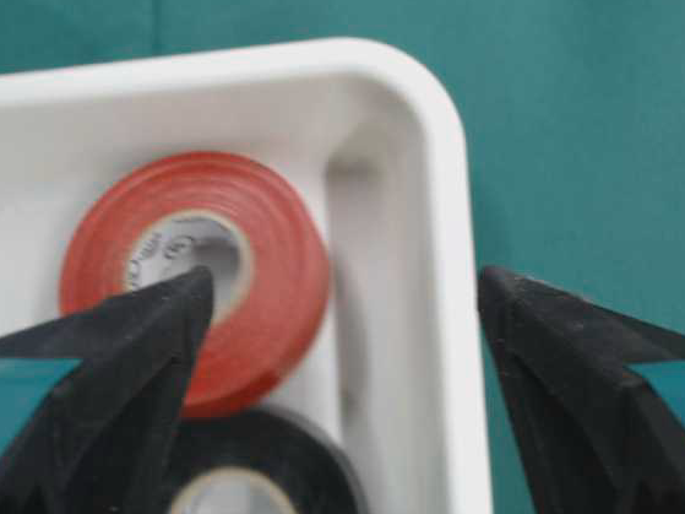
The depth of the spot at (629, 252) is 22.4 centimetres.
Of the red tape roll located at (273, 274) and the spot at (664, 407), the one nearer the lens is the spot at (664, 407).
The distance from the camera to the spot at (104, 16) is 25.3 centimetres.
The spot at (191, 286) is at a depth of 13.8 centimetres.
